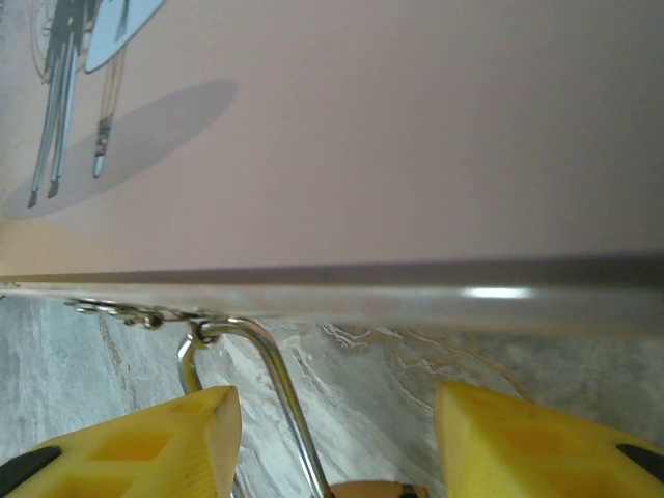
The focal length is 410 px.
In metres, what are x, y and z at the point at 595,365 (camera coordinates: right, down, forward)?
(0.057, 0.026, 0.088)

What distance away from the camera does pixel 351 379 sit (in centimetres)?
13.0

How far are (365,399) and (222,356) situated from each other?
7.6 cm

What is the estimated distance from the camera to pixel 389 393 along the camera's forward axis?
0.120 m

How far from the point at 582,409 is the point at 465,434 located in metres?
0.035

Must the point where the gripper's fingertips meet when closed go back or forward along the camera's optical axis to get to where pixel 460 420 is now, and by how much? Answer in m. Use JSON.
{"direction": "back", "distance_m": 0.018}

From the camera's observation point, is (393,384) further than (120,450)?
Yes

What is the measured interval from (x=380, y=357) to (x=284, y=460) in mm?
56

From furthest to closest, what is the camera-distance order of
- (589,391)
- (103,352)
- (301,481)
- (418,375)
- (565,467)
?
1. (103,352)
2. (301,481)
3. (418,375)
4. (589,391)
5. (565,467)

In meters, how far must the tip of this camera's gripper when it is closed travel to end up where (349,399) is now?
0.038

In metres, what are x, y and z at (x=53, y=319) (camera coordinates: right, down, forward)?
(-0.229, 0.058, 0.328)

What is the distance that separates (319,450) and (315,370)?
2.6cm

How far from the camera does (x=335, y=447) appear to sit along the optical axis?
0.130 metres

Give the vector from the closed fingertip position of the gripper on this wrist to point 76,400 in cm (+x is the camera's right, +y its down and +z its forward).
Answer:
(-17.7, 6.8, 18.0)

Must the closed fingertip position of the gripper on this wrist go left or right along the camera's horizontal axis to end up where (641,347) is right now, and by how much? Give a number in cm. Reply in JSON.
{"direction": "right", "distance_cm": 6.3}

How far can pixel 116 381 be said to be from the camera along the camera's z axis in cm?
23.8

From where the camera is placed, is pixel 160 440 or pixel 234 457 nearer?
pixel 160 440

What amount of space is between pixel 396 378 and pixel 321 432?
0.036 metres

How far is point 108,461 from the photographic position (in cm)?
6.1

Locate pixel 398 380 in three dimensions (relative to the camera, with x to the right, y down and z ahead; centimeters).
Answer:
(1.9, 3.9, 11.9)

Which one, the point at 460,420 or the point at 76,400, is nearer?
the point at 460,420

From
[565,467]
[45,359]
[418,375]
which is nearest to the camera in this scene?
[565,467]

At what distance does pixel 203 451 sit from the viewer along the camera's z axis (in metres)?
0.071

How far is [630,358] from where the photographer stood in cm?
8.5

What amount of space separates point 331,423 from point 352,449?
0.42 inches

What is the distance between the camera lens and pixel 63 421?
0.281 metres

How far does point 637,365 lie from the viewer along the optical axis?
0.274 ft
